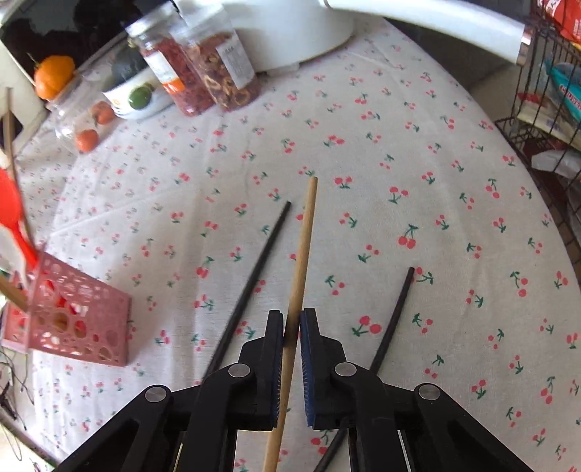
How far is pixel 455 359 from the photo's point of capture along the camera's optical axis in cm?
12.9

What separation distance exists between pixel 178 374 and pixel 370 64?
1.224ft

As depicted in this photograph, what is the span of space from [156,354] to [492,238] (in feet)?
0.88

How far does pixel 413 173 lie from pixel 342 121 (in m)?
0.09

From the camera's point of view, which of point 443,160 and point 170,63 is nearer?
point 443,160

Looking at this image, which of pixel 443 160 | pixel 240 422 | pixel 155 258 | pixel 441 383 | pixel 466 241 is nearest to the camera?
pixel 240 422

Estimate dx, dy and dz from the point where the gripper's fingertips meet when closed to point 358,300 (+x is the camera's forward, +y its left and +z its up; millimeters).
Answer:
(35, -41, 1)

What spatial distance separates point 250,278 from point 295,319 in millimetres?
74

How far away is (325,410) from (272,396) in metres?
0.02

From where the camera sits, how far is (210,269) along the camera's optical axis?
0.663ft

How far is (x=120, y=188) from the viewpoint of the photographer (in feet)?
0.93

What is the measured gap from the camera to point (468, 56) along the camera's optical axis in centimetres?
47.4

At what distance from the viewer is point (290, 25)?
0.22 m

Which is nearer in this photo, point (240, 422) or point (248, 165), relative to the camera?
point (240, 422)

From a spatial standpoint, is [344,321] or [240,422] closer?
[240,422]

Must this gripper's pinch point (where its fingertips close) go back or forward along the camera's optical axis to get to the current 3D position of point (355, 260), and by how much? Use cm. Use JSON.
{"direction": "forward", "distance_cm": 4.6}

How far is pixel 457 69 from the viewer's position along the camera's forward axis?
1.620ft

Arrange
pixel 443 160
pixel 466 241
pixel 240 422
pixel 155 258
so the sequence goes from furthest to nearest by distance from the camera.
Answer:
pixel 155 258
pixel 443 160
pixel 466 241
pixel 240 422

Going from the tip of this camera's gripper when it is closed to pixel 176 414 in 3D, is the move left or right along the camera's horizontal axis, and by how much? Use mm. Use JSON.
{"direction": "left", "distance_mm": 36}

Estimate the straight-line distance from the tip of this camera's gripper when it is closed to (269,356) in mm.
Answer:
41

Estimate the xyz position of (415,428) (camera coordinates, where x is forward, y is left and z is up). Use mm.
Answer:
(60, -37, -55)

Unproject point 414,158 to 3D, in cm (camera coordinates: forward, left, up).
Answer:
(19.5, -10.0, 7.0)

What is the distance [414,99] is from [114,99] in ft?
1.28

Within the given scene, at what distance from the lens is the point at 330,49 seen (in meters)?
0.27

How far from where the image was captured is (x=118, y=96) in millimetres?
276

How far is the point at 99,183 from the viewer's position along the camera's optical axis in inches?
12.00

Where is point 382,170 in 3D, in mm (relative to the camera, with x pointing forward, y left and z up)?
(199, -72, 59)
